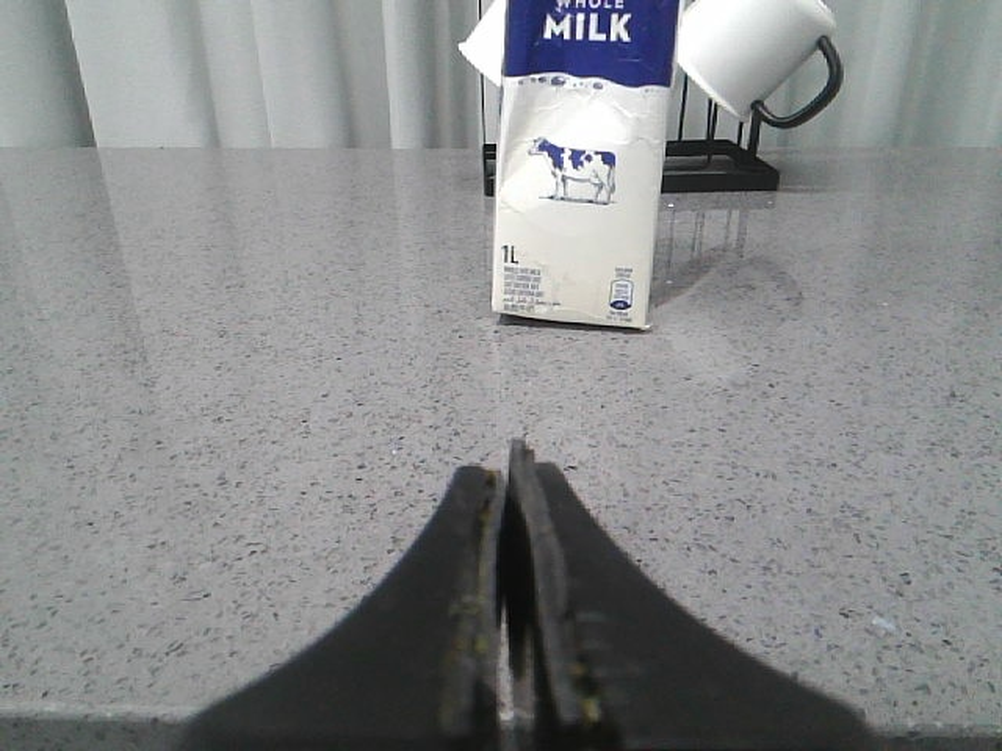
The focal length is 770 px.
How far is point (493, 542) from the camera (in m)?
0.095
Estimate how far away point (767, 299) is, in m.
0.400
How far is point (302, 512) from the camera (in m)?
0.246
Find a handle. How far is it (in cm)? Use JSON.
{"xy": [822, 100], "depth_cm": 53.4}
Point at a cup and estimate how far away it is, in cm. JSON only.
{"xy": [742, 47], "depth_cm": 52.2}
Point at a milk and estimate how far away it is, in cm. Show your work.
Position in the image: (586, 79)
Edges: (498, 151), (661, 164)
Apparent span = sqrt((661 - 498)^2 + (164 - 151)^2) = 164 px
True span: about 7.1 cm
Depth = focal length * true span / apparent span = 770 * 7.1 / 164 = 33.3 cm
